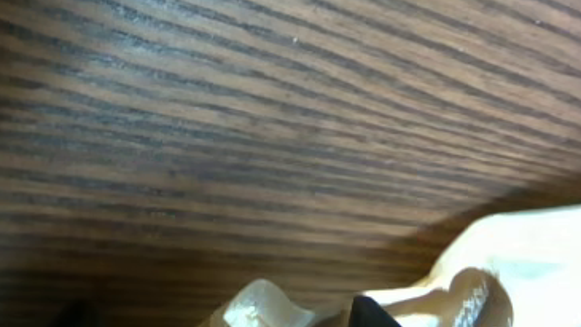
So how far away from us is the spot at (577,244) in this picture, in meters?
about 0.145 m
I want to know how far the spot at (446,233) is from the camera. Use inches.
about 5.3 in
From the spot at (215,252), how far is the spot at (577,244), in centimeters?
about 9.7 cm
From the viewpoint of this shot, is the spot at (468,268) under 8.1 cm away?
no
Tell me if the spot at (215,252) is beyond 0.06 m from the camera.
yes
